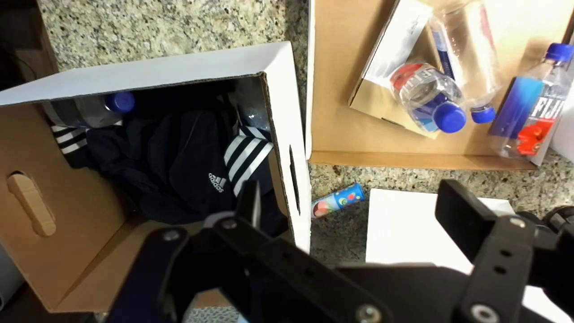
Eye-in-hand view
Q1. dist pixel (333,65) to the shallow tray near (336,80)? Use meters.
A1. It's about 0.025 m.

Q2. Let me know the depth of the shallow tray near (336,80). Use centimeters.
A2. 55.8 cm.

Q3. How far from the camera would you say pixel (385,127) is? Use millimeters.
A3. It's roughly 588 mm from the lens.

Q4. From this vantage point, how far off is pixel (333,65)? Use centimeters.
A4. It's 54.7 cm away.

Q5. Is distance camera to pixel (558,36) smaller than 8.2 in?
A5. No.

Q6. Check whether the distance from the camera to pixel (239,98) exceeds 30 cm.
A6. Yes.

